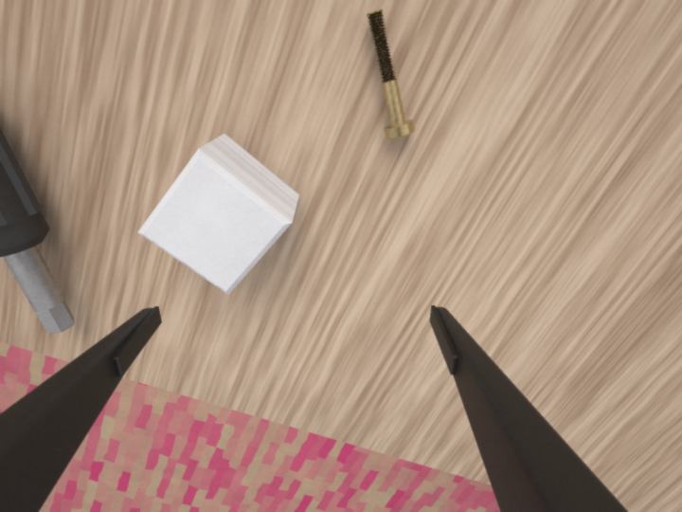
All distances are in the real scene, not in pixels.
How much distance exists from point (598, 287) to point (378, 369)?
94mm

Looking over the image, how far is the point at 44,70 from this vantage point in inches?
4.82

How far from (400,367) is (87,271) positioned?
0.425ft

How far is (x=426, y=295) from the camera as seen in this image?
15.8 cm

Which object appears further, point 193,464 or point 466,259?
point 193,464

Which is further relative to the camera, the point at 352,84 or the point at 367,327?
the point at 367,327

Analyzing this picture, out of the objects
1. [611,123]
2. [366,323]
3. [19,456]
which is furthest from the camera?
[366,323]

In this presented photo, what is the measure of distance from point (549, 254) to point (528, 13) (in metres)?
0.082

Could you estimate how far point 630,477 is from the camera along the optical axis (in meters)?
0.206

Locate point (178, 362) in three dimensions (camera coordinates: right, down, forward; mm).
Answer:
(-68, 45, 169)

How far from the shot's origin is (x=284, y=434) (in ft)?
4.653

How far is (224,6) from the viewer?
11.6 cm

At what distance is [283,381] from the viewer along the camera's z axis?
0.574ft

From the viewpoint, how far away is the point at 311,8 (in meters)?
0.117

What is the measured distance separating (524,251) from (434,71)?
7.3cm

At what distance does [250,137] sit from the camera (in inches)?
5.19

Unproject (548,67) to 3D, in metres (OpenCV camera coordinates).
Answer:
(0.065, -0.058, 0.125)
